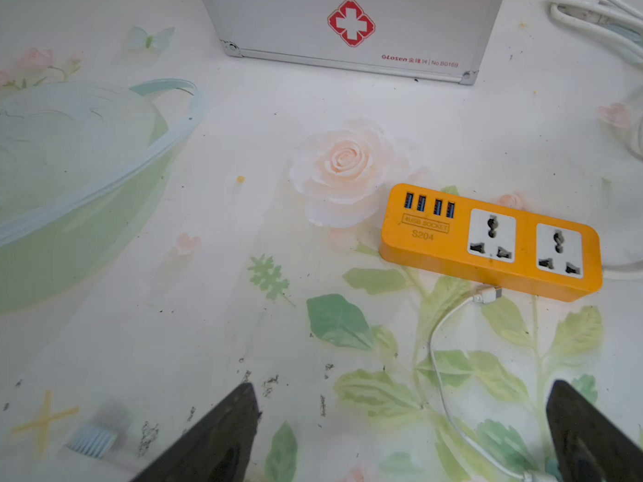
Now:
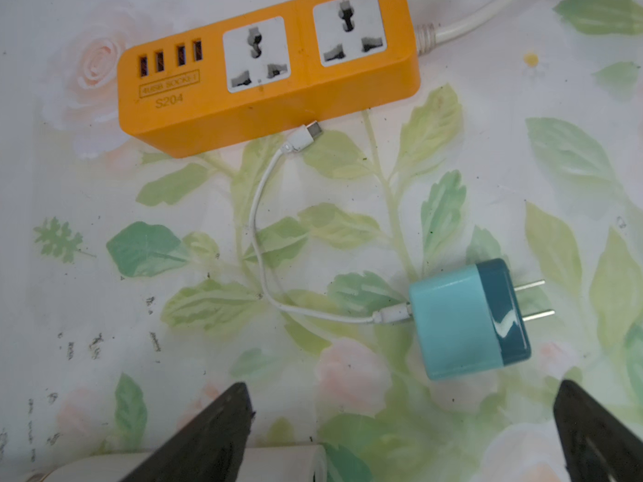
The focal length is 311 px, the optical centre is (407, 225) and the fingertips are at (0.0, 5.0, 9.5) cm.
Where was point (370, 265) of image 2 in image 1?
[515, 423]
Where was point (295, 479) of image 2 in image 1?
out of view
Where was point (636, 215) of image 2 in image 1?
out of view
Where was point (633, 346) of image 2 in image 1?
out of view
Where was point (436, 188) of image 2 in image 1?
[576, 382]
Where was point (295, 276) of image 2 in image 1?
[453, 403]
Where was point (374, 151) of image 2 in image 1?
[535, 330]
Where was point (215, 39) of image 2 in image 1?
[466, 210]
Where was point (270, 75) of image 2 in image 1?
[499, 255]
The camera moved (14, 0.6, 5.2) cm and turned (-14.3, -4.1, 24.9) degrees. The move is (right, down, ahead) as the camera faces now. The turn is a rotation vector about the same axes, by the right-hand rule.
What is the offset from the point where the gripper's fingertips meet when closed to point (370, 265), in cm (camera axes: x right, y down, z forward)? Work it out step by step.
In image 1: (515, 423)
Lens distortion: small
Without the rotation = (515, 423) rotated by (14.3, 4.1, -24.9) degrees = (582, 272)
Disparity in x = 582 - 370 = 212 px
Pixels from centre = 582 - 407 = 175 px
Depth = (focal length * move right - pixels from centre * move ahead) / disparity = (311 * 14 - 175 * 5.2) / 212 = (4354 - 910) / 212 = 3444 / 212 = 16.2 cm
Right of the camera: about -1.9 cm
Down from the camera: about 1.9 cm
Offset = (right, down, depth) - fingertips = (-1.9, 1.9, 16.2) - (0.0, 5.0, 9.5) = (-1.9, -3.1, 6.7) cm
Would closing now pinch that exact spot? no
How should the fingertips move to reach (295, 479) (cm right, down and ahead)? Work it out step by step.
In image 1: out of view, so can't triangulate
Depth by eye: about 13.6 cm
Right of the camera: about -4.9 cm
Down from the camera: about 10.4 cm
Offset = (right, down, depth) - fingertips = (-4.9, 10.4, 13.6) - (0.0, 5.0, 9.5) = (-4.9, 5.4, 4.1) cm
Would closing now pinch that exact spot? no
